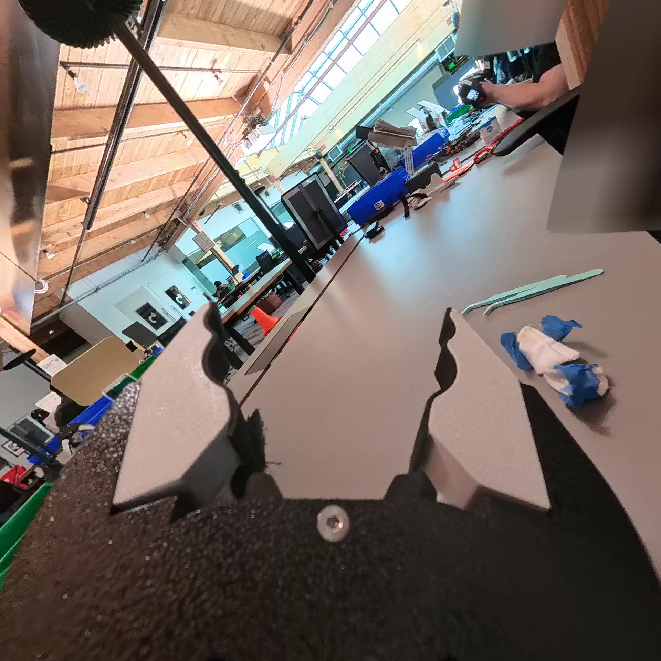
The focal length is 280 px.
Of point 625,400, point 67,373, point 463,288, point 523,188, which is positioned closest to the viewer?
point 625,400

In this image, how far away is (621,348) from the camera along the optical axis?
0.191 metres

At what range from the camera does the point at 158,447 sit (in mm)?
66

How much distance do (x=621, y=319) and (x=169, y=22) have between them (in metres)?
4.715

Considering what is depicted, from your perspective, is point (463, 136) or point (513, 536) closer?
point (513, 536)

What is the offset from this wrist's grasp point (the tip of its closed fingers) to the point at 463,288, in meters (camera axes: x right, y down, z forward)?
(0.177, -0.041, 0.218)

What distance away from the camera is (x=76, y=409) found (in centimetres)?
237.2

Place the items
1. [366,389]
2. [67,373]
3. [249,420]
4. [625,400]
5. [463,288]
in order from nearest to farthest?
1. [625,400]
2. [366,389]
3. [463,288]
4. [249,420]
5. [67,373]

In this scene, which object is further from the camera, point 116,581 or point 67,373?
point 67,373

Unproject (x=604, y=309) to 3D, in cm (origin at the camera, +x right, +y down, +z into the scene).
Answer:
(21.9, -1.7, 22.1)

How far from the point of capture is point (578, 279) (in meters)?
0.258

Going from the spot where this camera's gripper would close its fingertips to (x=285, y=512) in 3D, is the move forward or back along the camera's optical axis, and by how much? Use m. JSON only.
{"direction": "back", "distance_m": 0.101}

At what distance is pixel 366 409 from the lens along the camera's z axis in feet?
0.995

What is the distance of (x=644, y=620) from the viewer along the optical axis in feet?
0.140

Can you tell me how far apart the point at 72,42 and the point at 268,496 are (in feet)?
5.405

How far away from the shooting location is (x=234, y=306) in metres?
2.351

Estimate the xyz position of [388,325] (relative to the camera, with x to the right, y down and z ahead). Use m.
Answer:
(0.088, -0.008, 0.419)

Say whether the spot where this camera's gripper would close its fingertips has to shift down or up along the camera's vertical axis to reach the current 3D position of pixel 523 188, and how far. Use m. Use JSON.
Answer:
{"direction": "up", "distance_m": 0.243}

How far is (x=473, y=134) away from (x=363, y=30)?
5.738 metres

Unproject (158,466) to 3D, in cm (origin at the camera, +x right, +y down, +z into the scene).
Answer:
(-3.8, 3.0, 6.2)

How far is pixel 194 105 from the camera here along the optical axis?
4.436 meters

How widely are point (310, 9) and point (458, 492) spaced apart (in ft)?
21.728

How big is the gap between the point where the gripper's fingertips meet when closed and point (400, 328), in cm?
25.7

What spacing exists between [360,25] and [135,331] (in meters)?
6.351

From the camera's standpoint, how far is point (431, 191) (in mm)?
900

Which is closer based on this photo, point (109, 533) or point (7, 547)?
point (109, 533)

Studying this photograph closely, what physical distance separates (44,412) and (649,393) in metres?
4.862
